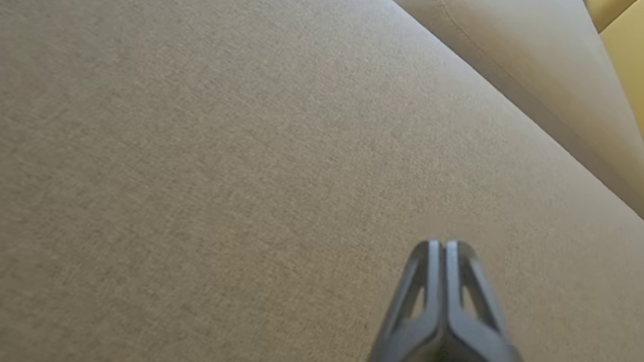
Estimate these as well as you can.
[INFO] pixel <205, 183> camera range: 8.5 inches
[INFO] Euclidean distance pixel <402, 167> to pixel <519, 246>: 3.8 inches
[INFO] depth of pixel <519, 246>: 11.9 inches
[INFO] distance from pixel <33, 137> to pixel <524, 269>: 10.0 inches
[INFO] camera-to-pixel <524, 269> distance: 11.5 inches
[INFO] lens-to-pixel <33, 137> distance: 7.6 inches
